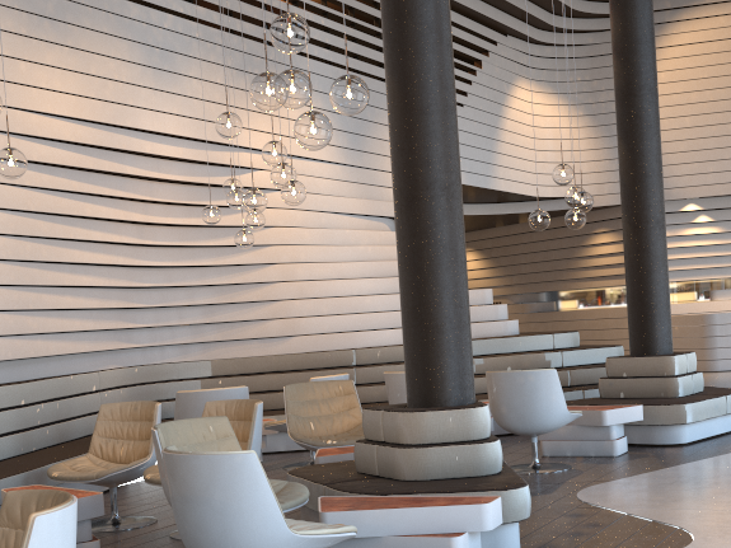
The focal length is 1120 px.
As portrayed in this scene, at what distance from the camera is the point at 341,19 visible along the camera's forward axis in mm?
12637

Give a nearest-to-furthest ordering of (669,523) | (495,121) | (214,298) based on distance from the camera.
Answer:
1. (669,523)
2. (214,298)
3. (495,121)

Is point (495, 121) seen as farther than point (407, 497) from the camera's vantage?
Yes

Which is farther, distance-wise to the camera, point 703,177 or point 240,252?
point 703,177

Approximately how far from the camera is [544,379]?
800 cm

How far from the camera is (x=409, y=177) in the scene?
19.7 feet

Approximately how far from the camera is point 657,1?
17459mm

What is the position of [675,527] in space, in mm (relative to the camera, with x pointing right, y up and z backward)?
(1643, -1339, -5851)

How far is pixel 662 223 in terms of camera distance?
9.89 metres

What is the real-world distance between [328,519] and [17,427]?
400cm

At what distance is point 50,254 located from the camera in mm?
8590

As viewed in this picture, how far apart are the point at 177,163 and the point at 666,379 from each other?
4.62 metres

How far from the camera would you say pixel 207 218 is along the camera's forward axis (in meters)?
9.36

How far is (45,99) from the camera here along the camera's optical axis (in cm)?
841

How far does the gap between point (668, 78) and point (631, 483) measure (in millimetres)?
11528

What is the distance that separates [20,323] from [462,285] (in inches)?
150

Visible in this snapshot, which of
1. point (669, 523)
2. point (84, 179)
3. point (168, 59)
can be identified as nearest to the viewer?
point (669, 523)

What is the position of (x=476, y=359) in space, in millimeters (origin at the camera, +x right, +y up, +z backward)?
(1120, -866, -11318)

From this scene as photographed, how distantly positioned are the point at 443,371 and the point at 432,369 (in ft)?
0.18

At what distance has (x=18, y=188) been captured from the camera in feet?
26.9

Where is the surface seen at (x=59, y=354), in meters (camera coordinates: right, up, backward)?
(-2.43, -0.64, -8.85)

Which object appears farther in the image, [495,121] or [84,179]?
[495,121]

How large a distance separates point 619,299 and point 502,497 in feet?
47.3
